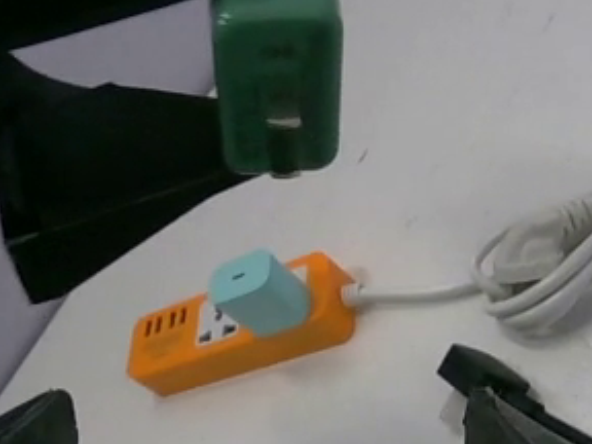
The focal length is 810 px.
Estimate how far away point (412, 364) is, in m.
0.441
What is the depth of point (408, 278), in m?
0.473
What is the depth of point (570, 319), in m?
0.397
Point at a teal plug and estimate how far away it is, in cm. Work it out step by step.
Position in the image: (257, 290)
Edges: (224, 264), (296, 324)
Size in pixels = sqrt((296 - 224)**2 + (324 - 264)**2) = 94 px
Real size ~ 5.3 cm
Depth = focal length * real size / size in pixels = 810 * 5.3 / 94 = 45.7 cm
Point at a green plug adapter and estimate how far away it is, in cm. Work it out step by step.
Position in the image: (280, 21)
Edges: (214, 46), (340, 46)
Size in pixels = 340 - 214 = 126 px
Real size ~ 2.5 cm
Depth = focal length * real size / size in pixels = 810 * 2.5 / 126 = 16.1 cm
